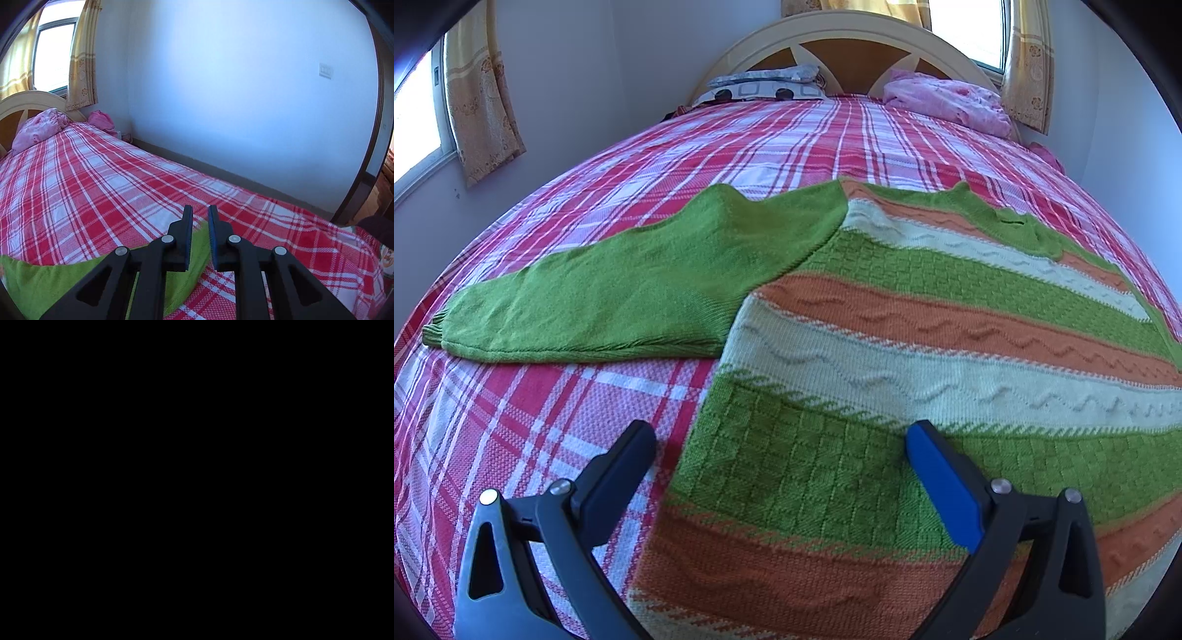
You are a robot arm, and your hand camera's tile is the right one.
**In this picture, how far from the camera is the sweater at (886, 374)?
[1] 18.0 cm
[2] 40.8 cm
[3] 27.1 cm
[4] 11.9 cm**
4

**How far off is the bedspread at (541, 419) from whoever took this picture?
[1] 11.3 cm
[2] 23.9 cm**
1

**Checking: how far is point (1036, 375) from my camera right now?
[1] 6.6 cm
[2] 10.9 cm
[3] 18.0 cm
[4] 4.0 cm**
2

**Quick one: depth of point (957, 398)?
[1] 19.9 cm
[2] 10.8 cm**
2

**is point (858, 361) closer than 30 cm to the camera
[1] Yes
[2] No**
1

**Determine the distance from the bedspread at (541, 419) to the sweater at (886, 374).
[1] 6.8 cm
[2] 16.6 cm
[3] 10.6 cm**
2

